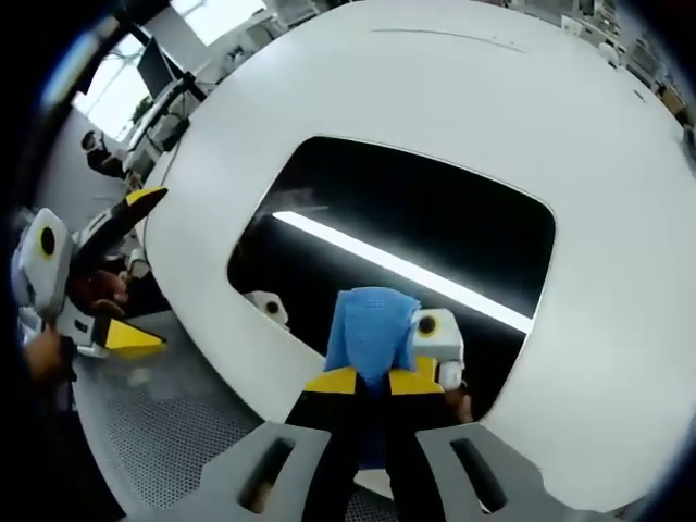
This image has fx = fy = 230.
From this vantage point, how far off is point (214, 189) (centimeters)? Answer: ~23.0 cm.
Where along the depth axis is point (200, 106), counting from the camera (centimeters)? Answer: ~40.1 cm.
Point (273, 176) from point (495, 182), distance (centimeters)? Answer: ~19.6 cm.
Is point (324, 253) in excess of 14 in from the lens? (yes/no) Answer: No.
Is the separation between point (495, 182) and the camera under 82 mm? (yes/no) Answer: No.
